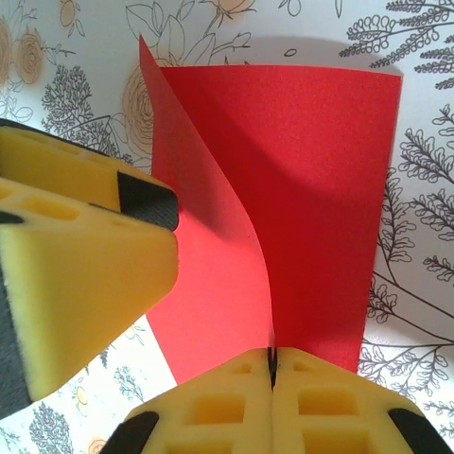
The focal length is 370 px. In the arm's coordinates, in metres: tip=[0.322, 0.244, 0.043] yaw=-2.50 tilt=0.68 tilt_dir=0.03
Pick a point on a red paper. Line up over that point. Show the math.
Red paper: at (271, 153)
Spot straight below the gripper: (319, 334)
Error right in the picture ≈ -0.015 m
Error up in the picture ≈ 0.057 m
Picture right, in the arm's axes = (cos(yaw), sin(yaw)) = (cos(-2.50), sin(-2.50)) = (-0.801, -0.598)
Picture up, in the arm's axes = (-sin(yaw), cos(yaw)) = (0.598, -0.801)
Move = error right · picture right + error up · picture up = -0.015 · (-0.801, -0.598) + 0.057 · (0.598, -0.801) = (0.046, -0.037) m
New position = tip + move = (0.322, 0.244) + (0.046, -0.037) = (0.368, 0.207) m
Distance to move = √(0.046² + (-0.037)²) = 0.059 m
Lined up to begin with (within 0.02 m)? 0.059 ≥ 0.02, so no
